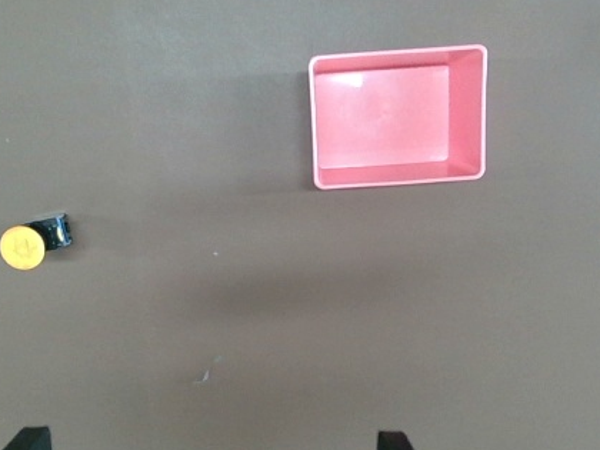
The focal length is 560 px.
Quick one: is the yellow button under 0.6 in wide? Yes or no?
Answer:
no
